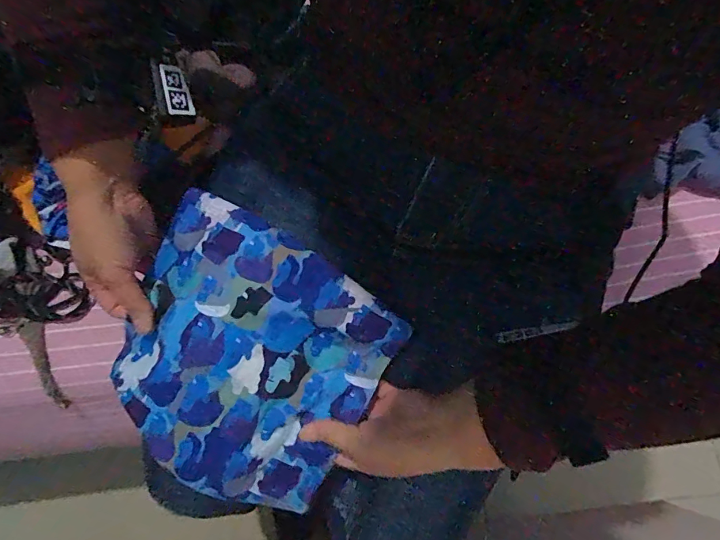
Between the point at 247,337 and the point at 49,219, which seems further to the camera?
the point at 49,219

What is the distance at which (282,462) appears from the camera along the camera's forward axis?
1.213 feet

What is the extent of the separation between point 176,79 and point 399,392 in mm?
317

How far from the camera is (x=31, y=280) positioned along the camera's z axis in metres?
0.451

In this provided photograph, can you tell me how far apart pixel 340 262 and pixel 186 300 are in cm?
13.4

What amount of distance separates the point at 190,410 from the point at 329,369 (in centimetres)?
11.6

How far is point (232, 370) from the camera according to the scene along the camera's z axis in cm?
34.7

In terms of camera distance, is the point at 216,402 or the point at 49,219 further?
the point at 49,219

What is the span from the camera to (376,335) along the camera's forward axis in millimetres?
375

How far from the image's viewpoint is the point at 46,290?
18.00 inches

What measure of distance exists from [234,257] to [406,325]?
6.30 inches

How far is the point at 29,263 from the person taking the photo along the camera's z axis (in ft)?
1.495

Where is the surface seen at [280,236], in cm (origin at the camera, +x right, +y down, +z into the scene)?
(-6.7, -2.8, 36.0)

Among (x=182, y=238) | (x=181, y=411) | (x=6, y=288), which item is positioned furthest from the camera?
(x=6, y=288)

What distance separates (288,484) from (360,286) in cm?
18.5

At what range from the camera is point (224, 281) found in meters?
0.356

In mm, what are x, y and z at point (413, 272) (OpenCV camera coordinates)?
(48, 2, 380)

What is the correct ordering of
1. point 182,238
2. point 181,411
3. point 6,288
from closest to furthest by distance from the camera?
point 181,411 < point 182,238 < point 6,288

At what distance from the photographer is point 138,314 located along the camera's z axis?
361 millimetres

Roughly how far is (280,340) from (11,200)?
34.8 cm

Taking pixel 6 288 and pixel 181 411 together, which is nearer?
pixel 181 411

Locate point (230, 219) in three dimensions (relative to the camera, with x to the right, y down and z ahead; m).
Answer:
(-0.113, -0.044, 0.369)

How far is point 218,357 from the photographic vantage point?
1.142 feet
